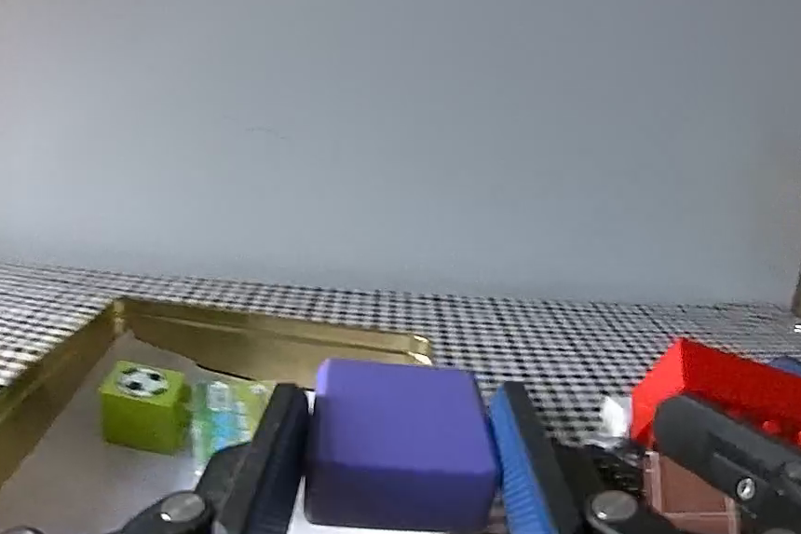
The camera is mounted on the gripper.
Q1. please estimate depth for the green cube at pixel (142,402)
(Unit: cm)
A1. Roughly 24.2cm from the viewpoint.

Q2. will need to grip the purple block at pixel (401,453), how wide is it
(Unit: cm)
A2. Best guess: 3.6cm.

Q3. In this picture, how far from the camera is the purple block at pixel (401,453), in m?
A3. 0.105m or so.

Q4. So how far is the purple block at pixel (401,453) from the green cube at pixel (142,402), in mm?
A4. It's about 185mm.

